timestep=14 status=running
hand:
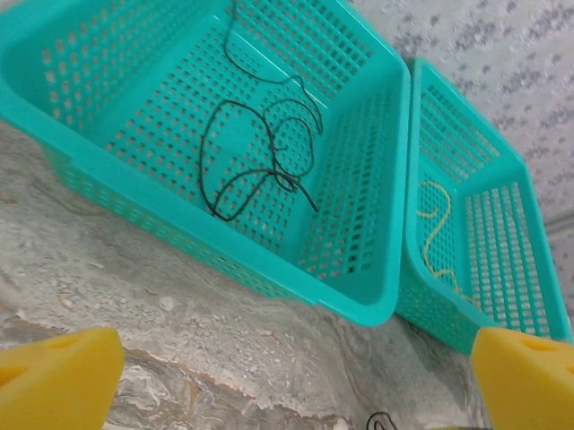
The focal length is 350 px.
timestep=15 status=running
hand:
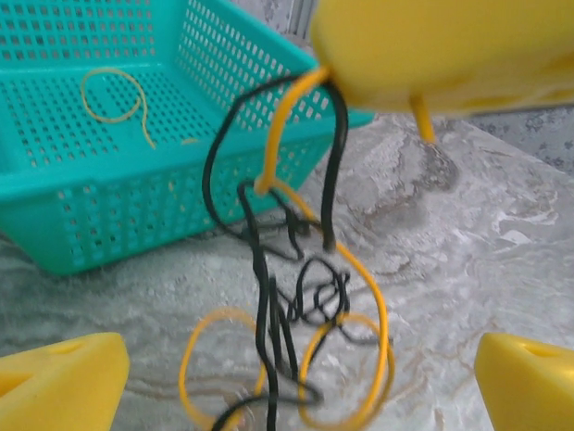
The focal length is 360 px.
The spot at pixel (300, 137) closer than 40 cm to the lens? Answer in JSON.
{"estimate": true}
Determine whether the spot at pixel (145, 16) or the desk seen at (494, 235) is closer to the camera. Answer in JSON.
{"estimate": "desk seen at (494, 235)"}
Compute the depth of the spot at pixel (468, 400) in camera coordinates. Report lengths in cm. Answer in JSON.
{"estimate_cm": 22.5}
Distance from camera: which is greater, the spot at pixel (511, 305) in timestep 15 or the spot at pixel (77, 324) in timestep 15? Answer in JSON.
{"estimate": "spot at pixel (511, 305) in timestep 15"}
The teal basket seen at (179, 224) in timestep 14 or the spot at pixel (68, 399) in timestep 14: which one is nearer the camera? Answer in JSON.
{"estimate": "spot at pixel (68, 399) in timestep 14"}
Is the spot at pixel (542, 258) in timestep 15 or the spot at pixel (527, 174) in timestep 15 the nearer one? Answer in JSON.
{"estimate": "spot at pixel (542, 258) in timestep 15"}
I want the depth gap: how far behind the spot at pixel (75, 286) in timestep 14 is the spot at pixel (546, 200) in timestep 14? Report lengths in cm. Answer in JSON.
{"estimate_cm": 52.3}
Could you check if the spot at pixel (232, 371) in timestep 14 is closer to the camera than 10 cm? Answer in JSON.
{"estimate": false}
